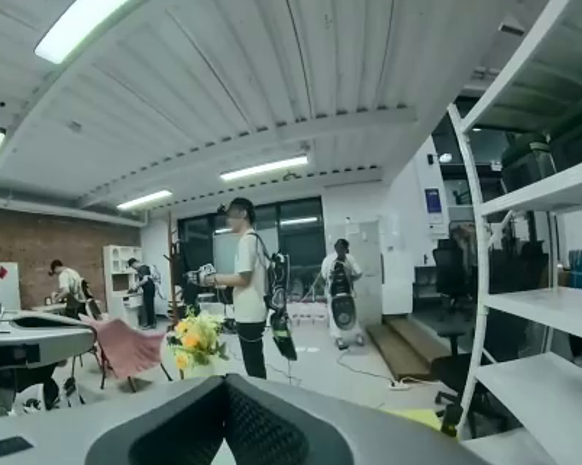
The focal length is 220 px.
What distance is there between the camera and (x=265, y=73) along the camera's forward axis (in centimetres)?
180.0

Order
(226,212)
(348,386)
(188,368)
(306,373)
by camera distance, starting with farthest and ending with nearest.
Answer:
(306,373) → (348,386) → (226,212) → (188,368)

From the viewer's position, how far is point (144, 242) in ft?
14.171

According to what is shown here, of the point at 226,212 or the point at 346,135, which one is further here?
the point at 346,135

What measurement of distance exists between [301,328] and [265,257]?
267.8 cm

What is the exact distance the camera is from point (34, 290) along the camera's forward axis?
191.7 cm

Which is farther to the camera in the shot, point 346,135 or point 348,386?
point 346,135

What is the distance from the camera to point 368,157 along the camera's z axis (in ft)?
12.438

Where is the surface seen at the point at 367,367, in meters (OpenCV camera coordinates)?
(0.941, 1.467, 2.256)

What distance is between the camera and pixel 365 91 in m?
2.206

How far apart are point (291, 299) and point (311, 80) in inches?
142.91

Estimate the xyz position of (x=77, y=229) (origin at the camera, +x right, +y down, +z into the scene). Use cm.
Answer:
(-414.5, -22.9, 302.4)

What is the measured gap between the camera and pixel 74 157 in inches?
77.01

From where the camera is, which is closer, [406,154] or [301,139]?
[301,139]

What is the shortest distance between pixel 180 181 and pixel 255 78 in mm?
2461

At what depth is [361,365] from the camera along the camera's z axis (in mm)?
2297

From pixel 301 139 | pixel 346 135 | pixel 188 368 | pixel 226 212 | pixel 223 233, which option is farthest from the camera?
pixel 223 233

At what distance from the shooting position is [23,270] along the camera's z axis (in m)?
1.818

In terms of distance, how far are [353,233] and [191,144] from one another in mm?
2853

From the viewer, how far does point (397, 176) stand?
398.4 cm

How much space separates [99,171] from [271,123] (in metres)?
2.634

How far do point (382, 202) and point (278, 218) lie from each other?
2.041 meters

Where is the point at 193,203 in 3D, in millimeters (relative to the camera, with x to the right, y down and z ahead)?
(-2120, -699, 4535)
